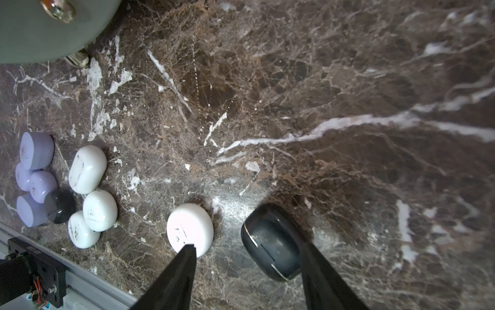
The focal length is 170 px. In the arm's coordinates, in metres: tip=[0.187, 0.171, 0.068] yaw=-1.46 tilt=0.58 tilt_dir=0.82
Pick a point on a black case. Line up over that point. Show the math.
Black case: pixel (273, 242)
Going straight down, the gripper lands at: (267, 224)
Offset right in the picture ≈ 0.006 m
Offset up in the picture ≈ -0.012 m
Picture right, in the arm's axes = (cos(yaw), sin(yaw)) = (cos(-1.46), sin(-1.46)) = (0.111, -0.994)
Picture up, in the arm's axes = (-sin(yaw), cos(yaw)) = (0.994, 0.111)
Move = offset right · picture right + offset up · picture up = 0.006 · (0.111, -0.994) + (-0.012) · (0.994, 0.111) = (-0.011, -0.007) m
Goal = tip + move = (0.187, 0.171) + (-0.011, -0.007) = (0.176, 0.164) m
Length of the move = √((-0.011)² + (-0.007)²) = 0.013 m
Lined up before moving (within 0.02 m)? 0.013 < 0.02, so yes
